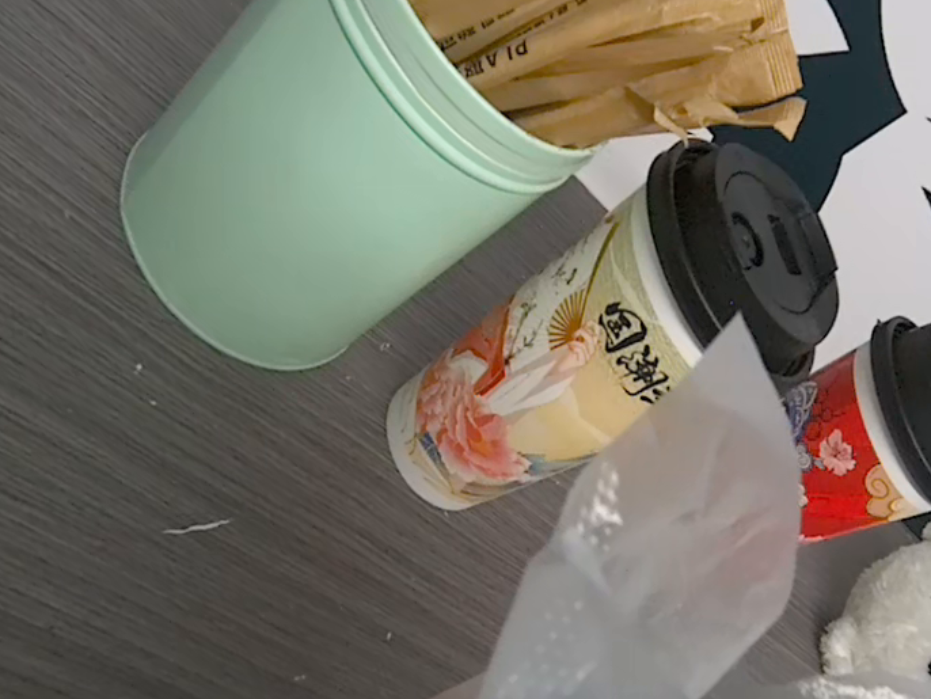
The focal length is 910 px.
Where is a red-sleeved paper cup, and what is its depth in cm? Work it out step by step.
Pixel: (889, 418)
Edges: (867, 345), (906, 516)
Apparent span = √((906 − 867)² + (516 − 345)²) = 175 px
True span ≈ 7.2 cm
Distance from the camera = focal length × true span ÷ apparent span = 910 × 7.2 ÷ 175 = 37.4 cm
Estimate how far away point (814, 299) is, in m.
0.315
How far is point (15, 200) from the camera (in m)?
0.301
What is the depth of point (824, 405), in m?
0.405
